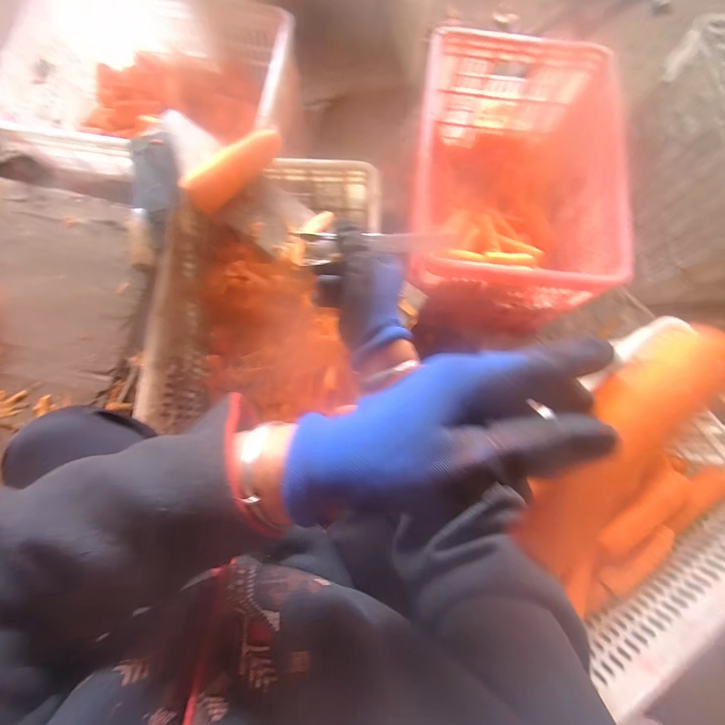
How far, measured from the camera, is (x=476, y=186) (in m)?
0.862

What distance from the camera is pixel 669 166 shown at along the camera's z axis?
772 millimetres

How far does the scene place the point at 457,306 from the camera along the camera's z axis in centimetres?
73.6

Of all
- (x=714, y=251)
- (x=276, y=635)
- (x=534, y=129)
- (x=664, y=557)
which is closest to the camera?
(x=276, y=635)

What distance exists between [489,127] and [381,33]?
0.397 metres

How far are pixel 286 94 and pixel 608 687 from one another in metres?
1.134

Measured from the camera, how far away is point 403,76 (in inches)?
38.51

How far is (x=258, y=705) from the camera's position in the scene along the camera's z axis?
0.175 m

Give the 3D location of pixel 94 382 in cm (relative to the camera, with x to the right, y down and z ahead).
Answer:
(-40.7, 3.0, 52.7)

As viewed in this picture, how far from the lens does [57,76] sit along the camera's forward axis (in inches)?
28.74

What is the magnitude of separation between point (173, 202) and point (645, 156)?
1057mm

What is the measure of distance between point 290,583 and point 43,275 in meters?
0.634

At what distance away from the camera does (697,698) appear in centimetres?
79.2

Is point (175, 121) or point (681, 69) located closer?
point (175, 121)

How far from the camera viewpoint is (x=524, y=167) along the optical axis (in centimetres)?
85.6

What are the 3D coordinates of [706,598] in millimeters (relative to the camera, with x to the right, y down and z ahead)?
(484, 333, 488)

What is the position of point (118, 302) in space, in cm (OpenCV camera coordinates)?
(-39.2, -9.6, 55.7)

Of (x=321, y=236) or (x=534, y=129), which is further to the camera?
(x=534, y=129)

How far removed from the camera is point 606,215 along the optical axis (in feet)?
2.032

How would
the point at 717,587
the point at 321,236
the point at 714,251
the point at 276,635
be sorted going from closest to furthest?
the point at 276,635 < the point at 321,236 < the point at 717,587 < the point at 714,251

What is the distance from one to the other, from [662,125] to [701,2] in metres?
0.803

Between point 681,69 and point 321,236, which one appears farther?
point 681,69

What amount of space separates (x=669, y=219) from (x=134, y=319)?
1096mm
